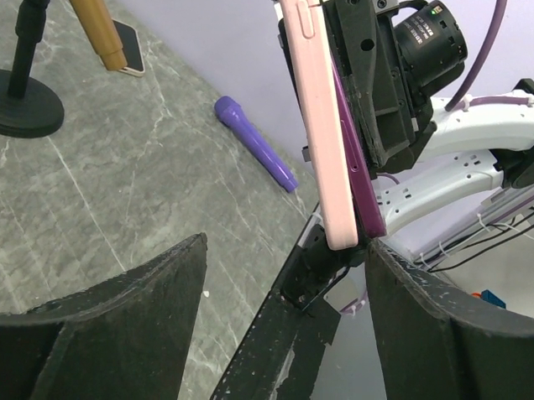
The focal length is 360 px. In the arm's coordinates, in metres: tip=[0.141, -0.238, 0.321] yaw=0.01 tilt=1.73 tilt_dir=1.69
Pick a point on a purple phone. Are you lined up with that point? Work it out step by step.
Purple phone: at (362, 188)
Where the gripper would land, going straight down: (285, 243)
Error right in the image: about 0.011 m
Error up in the image: about 0.008 m
Image right, in the arm's axes = (cos(yaw), sin(yaw)) = (cos(0.01), sin(0.01)) = (1.000, 0.010)
Image up, in the arm's axes = (-sin(yaw), cos(yaw)) = (-0.010, 1.000)
Move = error right * image right + error up * image up = 0.011 * (1.000, 0.010) + 0.008 * (-0.010, 1.000) = (0.011, 0.008) m
Goal = tip + move = (0.141, -0.238) + (0.011, 0.008) = (0.152, -0.230) m
Distance to move = sqrt(0.011^2 + 0.008^2) = 0.014 m
Lined up (within 0.02 m)? 0.014 < 0.02, so yes
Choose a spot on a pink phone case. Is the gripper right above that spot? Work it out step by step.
Pink phone case: at (305, 24)
Where the gripper would land, going straight down: (285, 243)
Error right in the image: about -0.041 m (measured parallel to the ground, though from here the point appears right of the landing spot)
Error up in the image: about 0.014 m
Image right, in the arm's axes = (cos(yaw), sin(yaw)) = (cos(0.01), sin(0.01)) = (1.000, 0.010)
Image up, in the arm's axes = (-sin(yaw), cos(yaw)) = (-0.010, 1.000)
Move = error right * image right + error up * image up = -0.041 * (1.000, 0.010) + 0.014 * (-0.010, 1.000) = (-0.041, 0.014) m
Goal = tip + move = (0.141, -0.238) + (-0.041, 0.014) = (0.100, -0.224) m
Distance to move = sqrt((-0.041)^2 + 0.014^2) = 0.043 m
Lined up (within 0.02 m)? 0.043 >= 0.02, so no
